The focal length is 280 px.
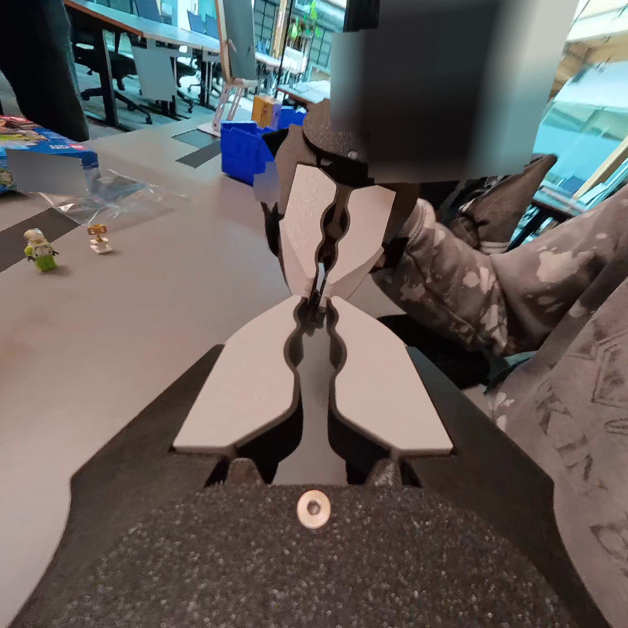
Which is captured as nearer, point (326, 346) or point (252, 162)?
point (326, 346)

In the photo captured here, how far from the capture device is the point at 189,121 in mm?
970

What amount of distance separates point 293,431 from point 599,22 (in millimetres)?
7610

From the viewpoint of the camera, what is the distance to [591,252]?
0.273 meters

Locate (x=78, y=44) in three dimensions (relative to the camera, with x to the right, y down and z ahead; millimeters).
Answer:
(-2058, -2348, 2495)

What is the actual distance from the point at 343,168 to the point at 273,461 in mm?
171

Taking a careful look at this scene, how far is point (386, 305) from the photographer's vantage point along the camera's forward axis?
0.449 metres

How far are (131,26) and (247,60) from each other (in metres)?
2.289

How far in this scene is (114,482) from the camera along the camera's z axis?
2.20 inches

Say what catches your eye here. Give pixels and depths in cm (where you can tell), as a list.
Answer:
- grey table (132, 328): 27.7 cm
- green minifigure (42, 250): 28.6 cm
- lego box (26, 147)
- plastic bag (108, 197): 41.1 cm

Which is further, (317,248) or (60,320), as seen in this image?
(60,320)

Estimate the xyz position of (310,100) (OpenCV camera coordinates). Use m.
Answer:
(-0.023, -1.767, 2.318)

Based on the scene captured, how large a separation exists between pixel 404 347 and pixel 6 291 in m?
0.368

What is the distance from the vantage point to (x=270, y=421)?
0.068 meters

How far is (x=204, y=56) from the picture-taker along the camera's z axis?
10.885 ft

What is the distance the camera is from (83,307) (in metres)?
0.279

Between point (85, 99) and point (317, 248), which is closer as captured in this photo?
point (317, 248)

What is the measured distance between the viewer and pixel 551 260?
29.8cm
